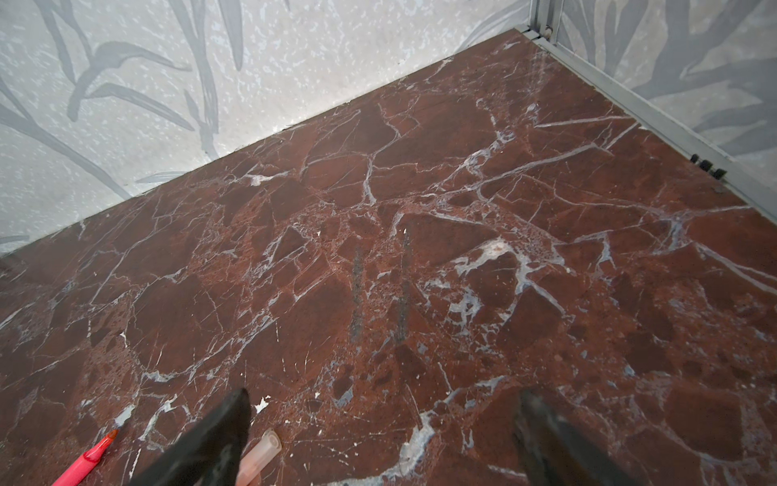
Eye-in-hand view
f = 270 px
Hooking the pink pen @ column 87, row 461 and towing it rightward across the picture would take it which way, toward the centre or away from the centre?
Toward the centre.
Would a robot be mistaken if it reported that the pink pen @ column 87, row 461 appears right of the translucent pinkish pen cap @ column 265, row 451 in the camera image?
Yes.
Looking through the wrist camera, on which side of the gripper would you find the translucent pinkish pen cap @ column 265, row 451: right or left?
Left.
